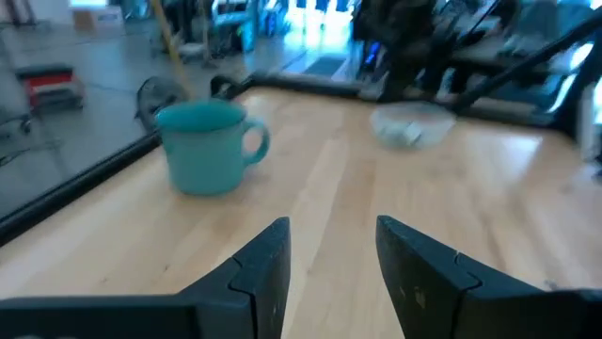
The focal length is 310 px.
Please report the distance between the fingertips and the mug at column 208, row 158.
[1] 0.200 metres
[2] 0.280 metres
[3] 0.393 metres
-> 2
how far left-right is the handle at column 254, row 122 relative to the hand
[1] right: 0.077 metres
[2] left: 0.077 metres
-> 2
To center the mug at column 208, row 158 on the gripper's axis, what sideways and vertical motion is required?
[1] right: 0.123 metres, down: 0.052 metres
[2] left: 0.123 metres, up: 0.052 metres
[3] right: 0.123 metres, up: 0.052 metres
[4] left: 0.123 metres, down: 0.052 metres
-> 4
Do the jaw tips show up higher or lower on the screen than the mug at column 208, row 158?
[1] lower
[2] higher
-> 1
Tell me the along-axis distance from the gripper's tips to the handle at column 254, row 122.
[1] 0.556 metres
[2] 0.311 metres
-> 2
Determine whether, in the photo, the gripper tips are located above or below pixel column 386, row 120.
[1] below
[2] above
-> 1
